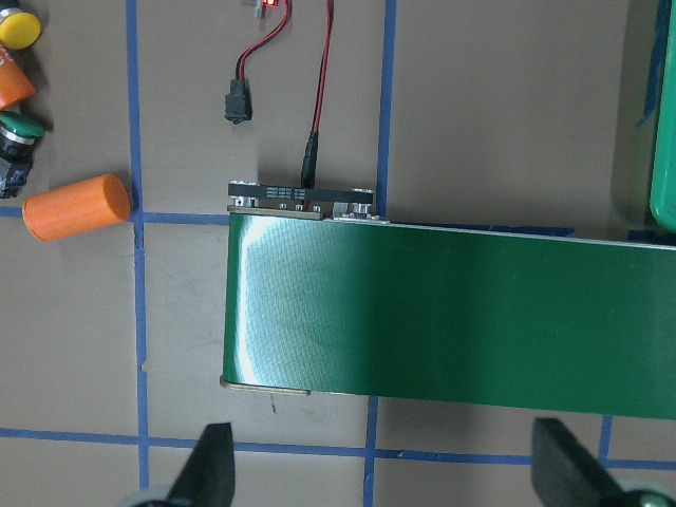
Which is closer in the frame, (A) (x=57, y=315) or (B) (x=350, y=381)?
(B) (x=350, y=381)

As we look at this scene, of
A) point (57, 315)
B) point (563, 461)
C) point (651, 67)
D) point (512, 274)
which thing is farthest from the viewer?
point (57, 315)

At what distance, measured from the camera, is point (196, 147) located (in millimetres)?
472

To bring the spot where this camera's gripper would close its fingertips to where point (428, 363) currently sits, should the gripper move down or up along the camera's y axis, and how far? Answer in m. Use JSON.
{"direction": "down", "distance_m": 0.035}

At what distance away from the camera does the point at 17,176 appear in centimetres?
46.8

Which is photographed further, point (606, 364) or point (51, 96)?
point (51, 96)

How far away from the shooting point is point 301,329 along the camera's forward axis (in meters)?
0.42

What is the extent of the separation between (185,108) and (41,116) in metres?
0.14

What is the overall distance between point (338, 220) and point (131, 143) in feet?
0.74

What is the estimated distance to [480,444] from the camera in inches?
19.99

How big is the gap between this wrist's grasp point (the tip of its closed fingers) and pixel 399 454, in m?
0.39

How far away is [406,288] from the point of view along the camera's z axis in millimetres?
411

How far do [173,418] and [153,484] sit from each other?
0.08m

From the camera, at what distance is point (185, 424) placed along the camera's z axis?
1.692 feet

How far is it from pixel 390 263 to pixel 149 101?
27.8cm

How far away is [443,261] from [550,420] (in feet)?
0.89

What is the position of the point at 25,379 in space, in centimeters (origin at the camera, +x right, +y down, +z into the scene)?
(-33.2, 13.1, 51.4)

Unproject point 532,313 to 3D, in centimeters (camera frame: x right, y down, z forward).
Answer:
(16.0, 4.8, 40.9)

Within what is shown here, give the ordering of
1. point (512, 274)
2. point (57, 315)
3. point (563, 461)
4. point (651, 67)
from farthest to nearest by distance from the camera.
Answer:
point (57, 315), point (651, 67), point (512, 274), point (563, 461)

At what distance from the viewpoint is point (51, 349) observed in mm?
508

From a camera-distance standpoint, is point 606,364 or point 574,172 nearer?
point 606,364

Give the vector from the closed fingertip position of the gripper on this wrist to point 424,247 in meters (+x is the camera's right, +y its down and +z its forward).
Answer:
(0.057, -0.064, 0.246)

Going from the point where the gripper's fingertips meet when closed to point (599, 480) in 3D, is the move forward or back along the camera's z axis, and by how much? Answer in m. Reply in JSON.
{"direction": "back", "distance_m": 0.050}

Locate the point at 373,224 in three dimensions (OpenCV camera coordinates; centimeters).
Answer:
(2.7, -2.6, 40.5)

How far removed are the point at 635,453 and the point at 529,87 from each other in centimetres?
38.7

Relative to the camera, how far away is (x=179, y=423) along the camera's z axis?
51.6 centimetres

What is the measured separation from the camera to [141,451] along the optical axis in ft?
1.71
